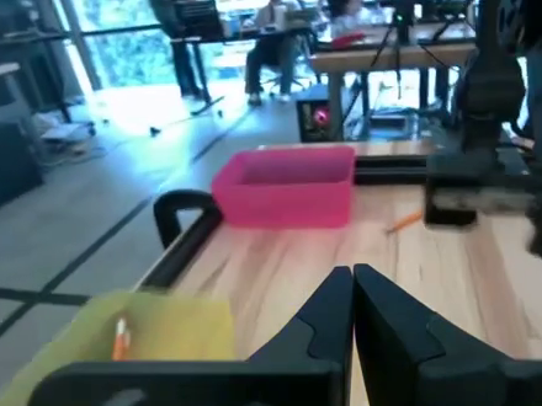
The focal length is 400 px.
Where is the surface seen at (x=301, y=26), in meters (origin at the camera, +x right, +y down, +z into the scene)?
(0.257, -1.473, 3.345)

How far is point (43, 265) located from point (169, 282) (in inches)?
78.60

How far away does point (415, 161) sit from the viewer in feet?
2.009

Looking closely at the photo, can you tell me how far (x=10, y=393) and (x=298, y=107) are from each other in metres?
2.330

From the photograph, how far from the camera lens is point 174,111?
4.253m

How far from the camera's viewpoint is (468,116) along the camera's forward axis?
533 millimetres

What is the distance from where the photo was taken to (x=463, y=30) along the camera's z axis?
171.7 centimetres

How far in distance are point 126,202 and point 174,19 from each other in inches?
77.60

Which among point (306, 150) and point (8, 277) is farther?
point (8, 277)

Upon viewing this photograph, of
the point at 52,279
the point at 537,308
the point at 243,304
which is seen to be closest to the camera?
the point at 537,308

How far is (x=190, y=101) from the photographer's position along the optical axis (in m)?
4.292

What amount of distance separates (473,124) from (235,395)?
1.937 ft

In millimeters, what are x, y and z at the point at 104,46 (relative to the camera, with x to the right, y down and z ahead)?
(-1744, -1652, 4420)

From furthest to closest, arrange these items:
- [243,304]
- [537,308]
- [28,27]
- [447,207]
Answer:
[28,27]
[243,304]
[537,308]
[447,207]

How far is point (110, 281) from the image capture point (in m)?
1.926

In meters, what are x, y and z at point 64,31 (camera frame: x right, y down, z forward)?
(-1.962, -1.643, 4.054)

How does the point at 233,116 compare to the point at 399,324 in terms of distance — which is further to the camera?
the point at 233,116

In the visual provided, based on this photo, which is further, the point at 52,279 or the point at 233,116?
the point at 233,116

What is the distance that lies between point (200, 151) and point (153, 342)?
3.006 metres

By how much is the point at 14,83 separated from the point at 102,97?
131.1 centimetres

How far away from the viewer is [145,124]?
13.526 feet

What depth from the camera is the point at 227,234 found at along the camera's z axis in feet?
1.780

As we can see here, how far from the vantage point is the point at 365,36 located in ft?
6.154
